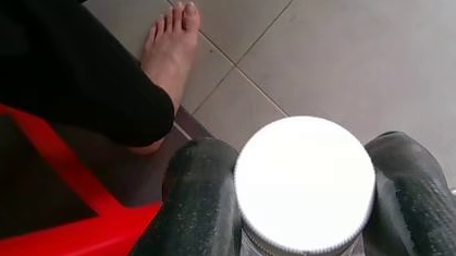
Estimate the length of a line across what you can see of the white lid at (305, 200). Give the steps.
True span ≈ 2.7 cm
Opposite edges: (305, 117), (305, 254)
Span in the image = 254 - 117 = 137 px
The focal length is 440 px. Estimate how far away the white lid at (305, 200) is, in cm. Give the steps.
Distance = focal length · true span / span in the image = 440 · 2.7 / 137 = 8.7 cm
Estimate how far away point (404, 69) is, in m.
0.609
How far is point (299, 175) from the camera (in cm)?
8.2
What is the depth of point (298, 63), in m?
0.647
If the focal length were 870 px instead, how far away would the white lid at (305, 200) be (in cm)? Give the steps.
Distance = focal length · true span / span in the image = 870 · 2.7 / 137 = 17.1 cm
